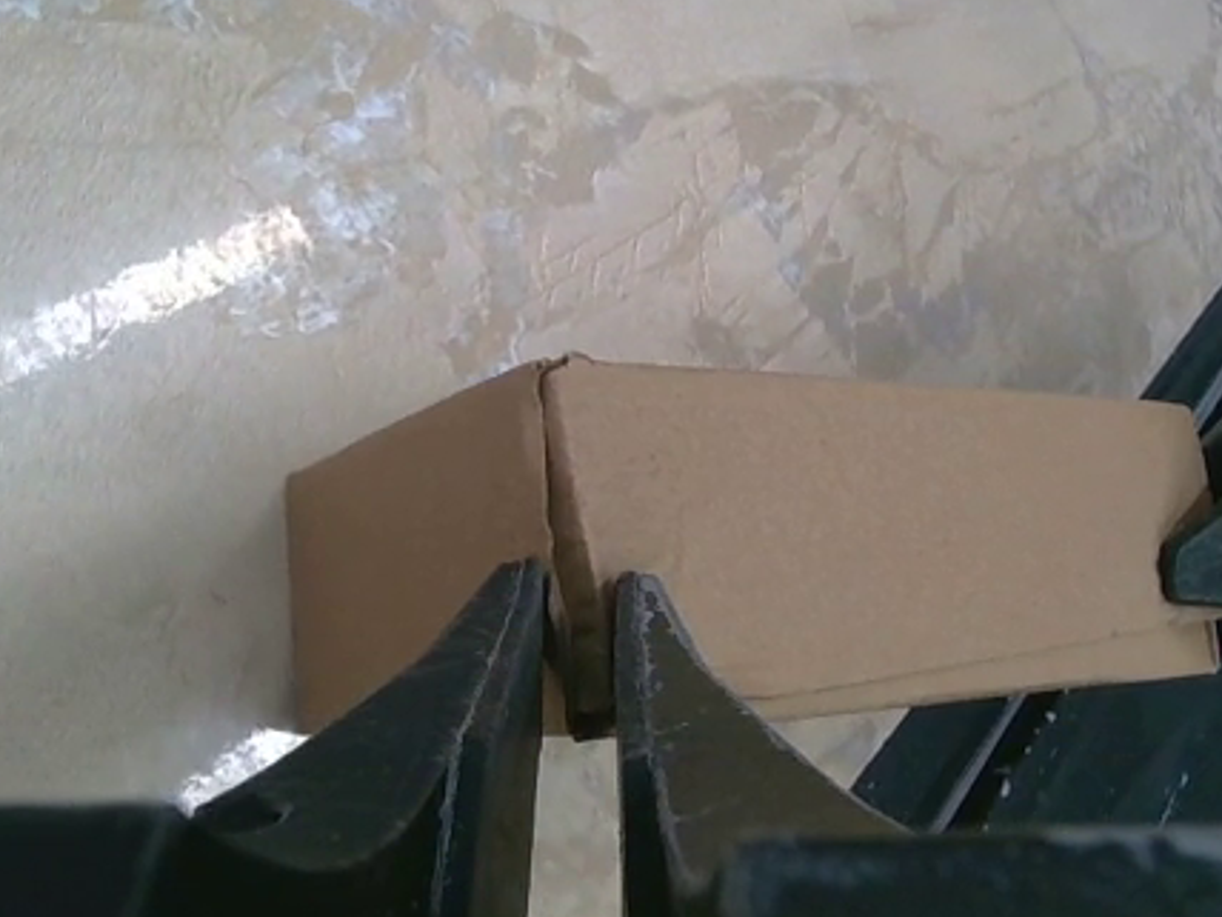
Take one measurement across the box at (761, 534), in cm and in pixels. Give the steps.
Real size ≈ 19.2 cm
Endpoints: (292, 561), (1187, 511)
Size in pixels = √((1187 - 292)² + (561 - 511)²) = 896 px
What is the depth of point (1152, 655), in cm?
23.0
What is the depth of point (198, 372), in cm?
21.4
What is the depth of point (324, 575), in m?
0.20
